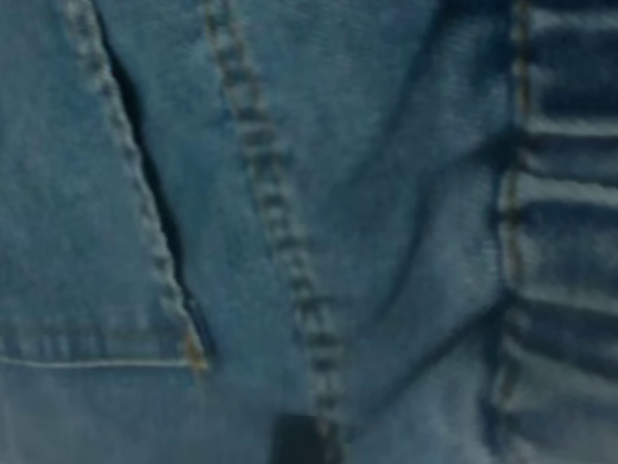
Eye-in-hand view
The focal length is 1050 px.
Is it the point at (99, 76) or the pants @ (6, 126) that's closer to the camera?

point at (99, 76)

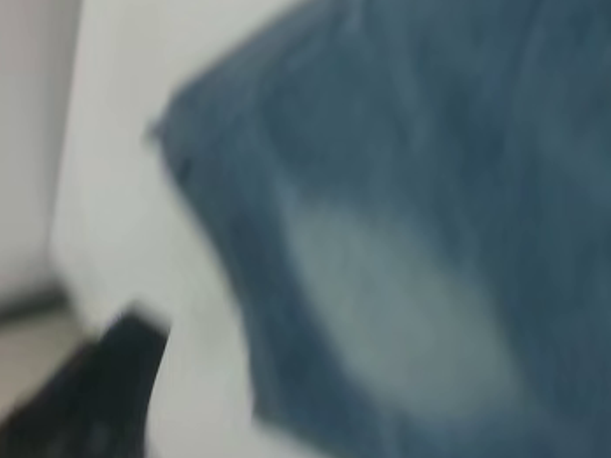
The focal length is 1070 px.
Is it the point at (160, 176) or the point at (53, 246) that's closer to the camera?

point at (160, 176)

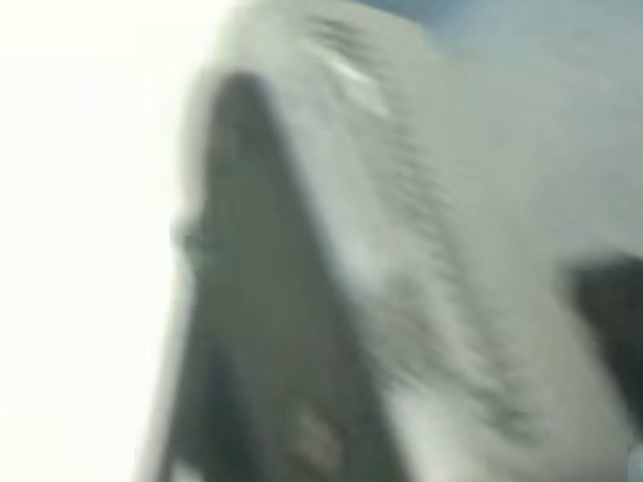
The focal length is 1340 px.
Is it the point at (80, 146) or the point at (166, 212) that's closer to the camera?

point at (166, 212)

